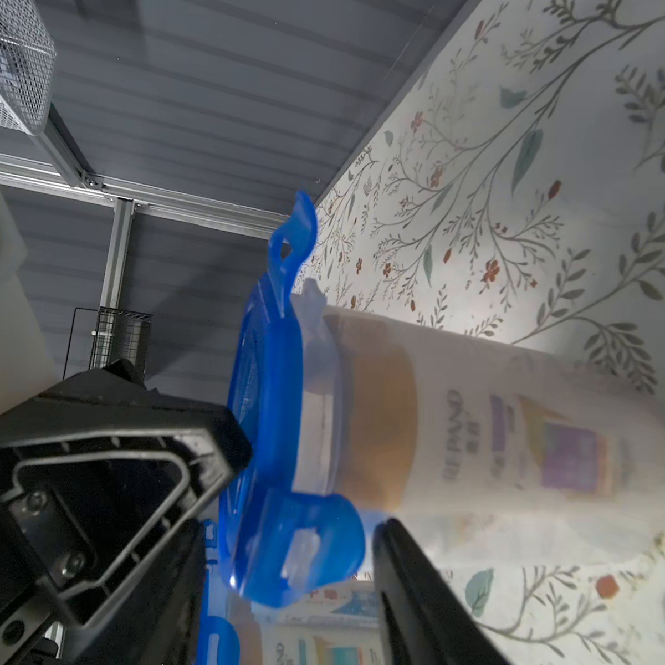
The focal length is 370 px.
<question>Sideways move to line up with the blue clip lid at pixel column 268, row 516, please. (in centimetres) Just the number. Positive means left.</question>
<answer>0.6</answer>
<question>Camera distance of the blue clip lid at pixel column 268, row 516? (in centimetres) Just the number.</question>
<answer>8.3</answer>
<question>wrist camera: gripper needs up or down to point at the blue clip lid at pixel column 268, row 516?</question>
<answer>up</answer>
